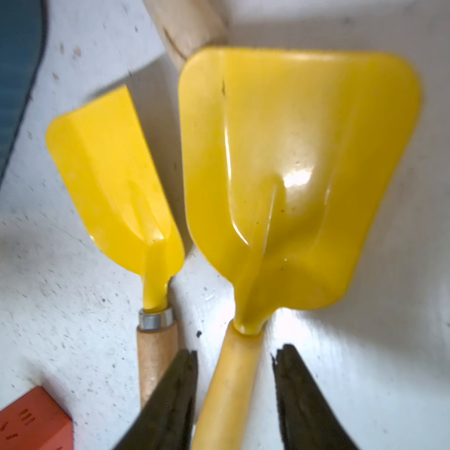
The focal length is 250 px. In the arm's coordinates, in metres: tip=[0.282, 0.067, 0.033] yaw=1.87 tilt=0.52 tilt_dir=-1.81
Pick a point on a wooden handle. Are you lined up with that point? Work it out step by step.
Wooden handle: at (158, 355)
Going straight down, the gripper lands at: (248, 338)
Offset right in the image ≈ -0.049 m
Offset up in the image ≈ -0.023 m
Image right, in the arm's axes = (cos(yaw), sin(yaw)) = (cos(1.87), sin(1.87)) = (-0.295, 0.956)
Image up, in the arm's axes = (-sin(yaw), cos(yaw)) = (-0.956, -0.295)
Move = offset right * image right + offset up * image up = -0.049 * (-0.295, 0.956) + (-0.023) * (-0.956, -0.295) = (0.036, -0.040) m
Goal = tip + move = (0.282, 0.067) + (0.036, -0.040) = (0.318, 0.027) m
Length of the move = sqrt(0.036^2 + (-0.040)^2) = 0.054 m
Lined up (within 0.02 m)? 0.054 >= 0.02, so no
